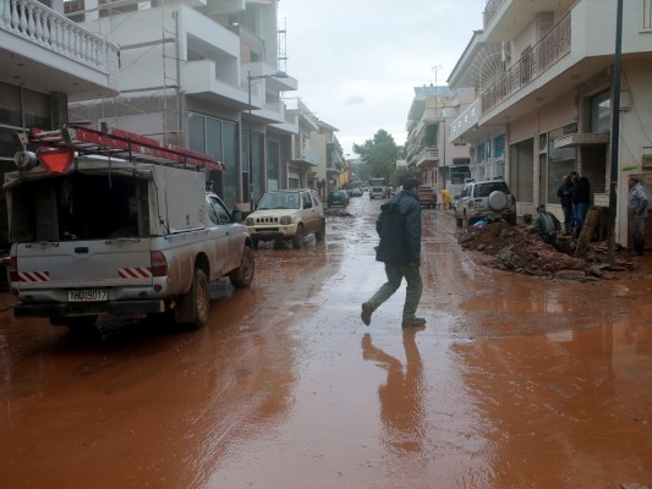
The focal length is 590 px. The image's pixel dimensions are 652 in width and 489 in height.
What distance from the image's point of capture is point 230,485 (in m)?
3.49

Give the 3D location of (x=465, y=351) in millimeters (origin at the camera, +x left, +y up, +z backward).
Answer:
(-1505, -1156, -6360)

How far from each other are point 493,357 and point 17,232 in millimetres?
5548

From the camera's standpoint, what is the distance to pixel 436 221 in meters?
30.4

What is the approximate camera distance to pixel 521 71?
20783 millimetres

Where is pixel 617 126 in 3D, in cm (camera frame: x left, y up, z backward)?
(-551, 224, -1120)

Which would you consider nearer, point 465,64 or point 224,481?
point 224,481

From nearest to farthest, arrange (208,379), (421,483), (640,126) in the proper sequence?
(421,483) < (208,379) < (640,126)

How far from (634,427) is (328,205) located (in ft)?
157

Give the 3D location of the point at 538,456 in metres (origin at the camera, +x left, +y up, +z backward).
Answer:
(-1.38, -1.38, -3.83)

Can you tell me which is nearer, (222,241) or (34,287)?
(34,287)

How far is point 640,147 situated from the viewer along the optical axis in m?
14.8

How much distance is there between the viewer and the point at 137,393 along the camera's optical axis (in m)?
5.22

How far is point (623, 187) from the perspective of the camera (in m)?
14.7

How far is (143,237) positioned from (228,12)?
80.7 ft

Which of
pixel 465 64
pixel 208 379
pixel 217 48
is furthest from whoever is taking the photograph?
pixel 465 64

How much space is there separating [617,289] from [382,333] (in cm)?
492

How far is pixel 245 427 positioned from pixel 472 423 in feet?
5.58

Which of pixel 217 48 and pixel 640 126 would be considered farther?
pixel 217 48

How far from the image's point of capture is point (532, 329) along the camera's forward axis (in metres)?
7.31

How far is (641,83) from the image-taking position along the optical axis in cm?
1481

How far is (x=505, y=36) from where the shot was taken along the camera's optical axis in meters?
25.2

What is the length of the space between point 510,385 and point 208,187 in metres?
7.33
